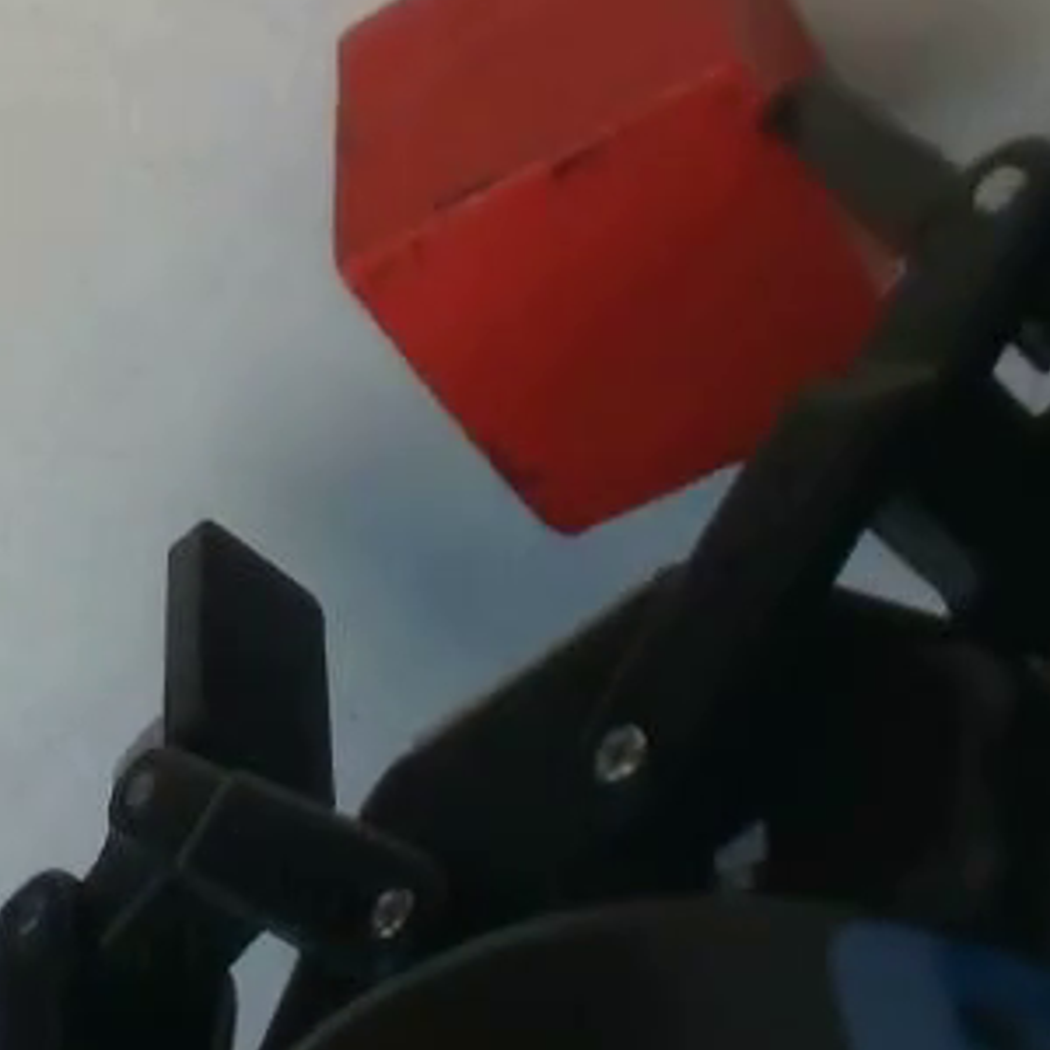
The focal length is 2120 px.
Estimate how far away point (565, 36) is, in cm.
22.7
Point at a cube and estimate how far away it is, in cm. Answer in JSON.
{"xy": [600, 180], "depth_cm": 21.5}
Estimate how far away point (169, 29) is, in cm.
26.5
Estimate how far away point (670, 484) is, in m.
0.25
